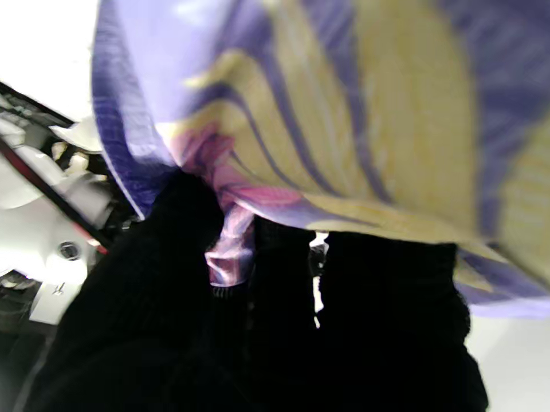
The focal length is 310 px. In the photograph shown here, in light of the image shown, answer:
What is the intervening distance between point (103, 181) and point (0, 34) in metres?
0.434

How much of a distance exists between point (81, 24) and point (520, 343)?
0.669 meters

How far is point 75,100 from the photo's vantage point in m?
0.609

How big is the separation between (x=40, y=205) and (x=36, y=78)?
1.763 feet

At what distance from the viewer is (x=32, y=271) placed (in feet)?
0.651

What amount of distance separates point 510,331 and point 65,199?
1.802ft

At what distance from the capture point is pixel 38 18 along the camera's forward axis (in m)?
0.368

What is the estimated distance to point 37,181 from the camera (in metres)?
0.185

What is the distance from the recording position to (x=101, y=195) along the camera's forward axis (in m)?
0.205

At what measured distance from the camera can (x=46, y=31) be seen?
0.393 m

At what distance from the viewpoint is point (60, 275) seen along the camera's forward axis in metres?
0.203

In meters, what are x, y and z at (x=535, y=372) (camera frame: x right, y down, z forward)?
(0.338, 0.216, 0.384)

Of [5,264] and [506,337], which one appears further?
[506,337]

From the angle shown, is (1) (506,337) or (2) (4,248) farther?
(1) (506,337)

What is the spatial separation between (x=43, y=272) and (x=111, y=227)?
0.052m

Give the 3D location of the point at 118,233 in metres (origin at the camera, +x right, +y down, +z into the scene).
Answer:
(-0.102, 0.018, 0.205)

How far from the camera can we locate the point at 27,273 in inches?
7.90

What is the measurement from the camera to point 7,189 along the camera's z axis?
0.603 feet

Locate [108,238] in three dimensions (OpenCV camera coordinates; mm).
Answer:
(-106, 21, 201)
